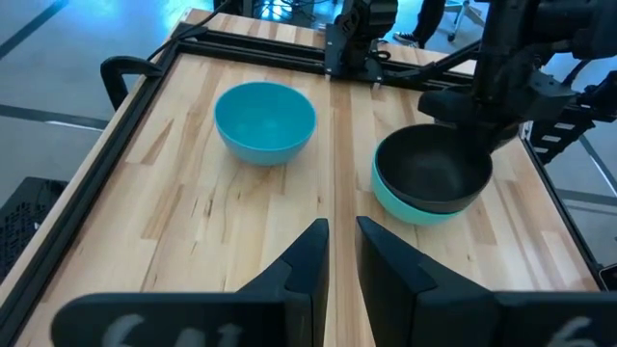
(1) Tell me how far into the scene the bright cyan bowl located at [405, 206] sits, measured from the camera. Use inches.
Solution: 16.3 inches
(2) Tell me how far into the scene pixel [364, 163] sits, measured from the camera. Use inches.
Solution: 21.1 inches
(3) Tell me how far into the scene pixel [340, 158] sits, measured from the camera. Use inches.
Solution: 21.0 inches
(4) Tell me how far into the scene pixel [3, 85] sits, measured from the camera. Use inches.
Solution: 65.7 inches
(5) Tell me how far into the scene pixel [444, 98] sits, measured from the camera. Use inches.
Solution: 14.6 inches
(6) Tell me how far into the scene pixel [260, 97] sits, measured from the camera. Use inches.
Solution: 20.2 inches
